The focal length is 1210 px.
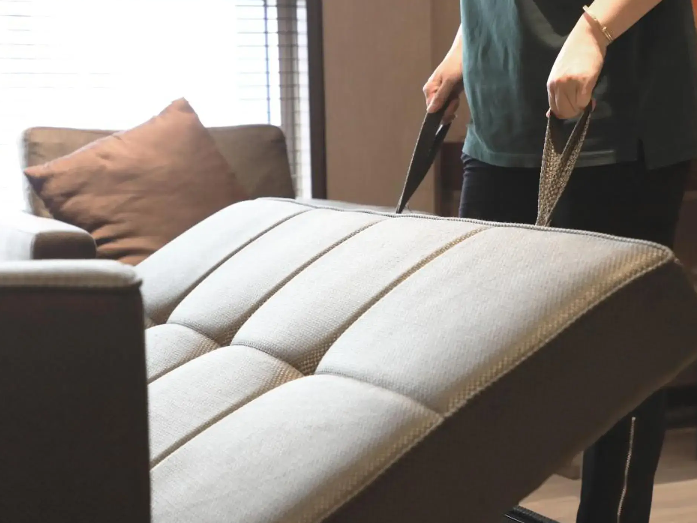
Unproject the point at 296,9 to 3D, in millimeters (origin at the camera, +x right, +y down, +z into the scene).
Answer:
(-143, -694, 3362)

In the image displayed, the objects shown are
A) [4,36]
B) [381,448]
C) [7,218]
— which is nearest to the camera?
[381,448]

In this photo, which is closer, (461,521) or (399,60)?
(461,521)

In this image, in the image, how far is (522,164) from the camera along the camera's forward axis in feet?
5.72

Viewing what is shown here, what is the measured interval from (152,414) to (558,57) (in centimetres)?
67

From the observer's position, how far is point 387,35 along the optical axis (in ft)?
10.8

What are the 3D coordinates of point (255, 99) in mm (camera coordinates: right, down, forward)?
(-258, -453, 3407)

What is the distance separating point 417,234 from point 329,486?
450mm

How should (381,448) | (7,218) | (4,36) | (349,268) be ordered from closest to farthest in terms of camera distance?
(381,448) < (349,268) < (7,218) < (4,36)

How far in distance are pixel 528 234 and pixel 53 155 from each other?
6.26 feet

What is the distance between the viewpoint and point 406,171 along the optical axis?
3.43 metres

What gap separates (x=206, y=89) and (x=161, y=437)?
224cm

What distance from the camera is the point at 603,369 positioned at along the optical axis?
1049 mm

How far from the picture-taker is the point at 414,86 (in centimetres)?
333

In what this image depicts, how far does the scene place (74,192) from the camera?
2740mm

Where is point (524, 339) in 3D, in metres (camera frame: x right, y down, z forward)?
(0.15, 0.07, 1.03)

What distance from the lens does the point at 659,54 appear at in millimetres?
1691

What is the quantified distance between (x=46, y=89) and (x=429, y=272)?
2.19 metres

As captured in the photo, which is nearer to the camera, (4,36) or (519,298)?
(519,298)

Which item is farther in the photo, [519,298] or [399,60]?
[399,60]

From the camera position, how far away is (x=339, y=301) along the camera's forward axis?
127cm

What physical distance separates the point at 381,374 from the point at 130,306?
325 mm

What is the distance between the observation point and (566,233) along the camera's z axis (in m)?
1.19
